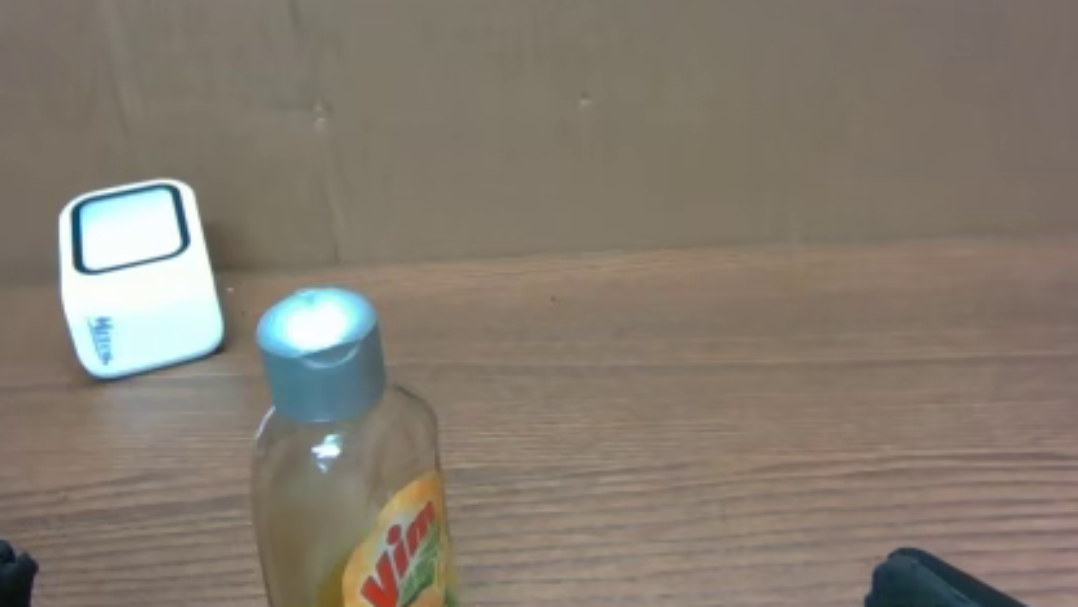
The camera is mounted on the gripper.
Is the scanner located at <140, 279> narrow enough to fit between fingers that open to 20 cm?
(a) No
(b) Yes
(b) Yes
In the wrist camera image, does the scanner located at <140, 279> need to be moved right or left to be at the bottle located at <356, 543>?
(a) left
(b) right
(b) right
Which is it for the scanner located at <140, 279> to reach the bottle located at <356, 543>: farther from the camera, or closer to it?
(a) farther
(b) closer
(b) closer
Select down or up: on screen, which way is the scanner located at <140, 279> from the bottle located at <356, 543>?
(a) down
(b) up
(b) up
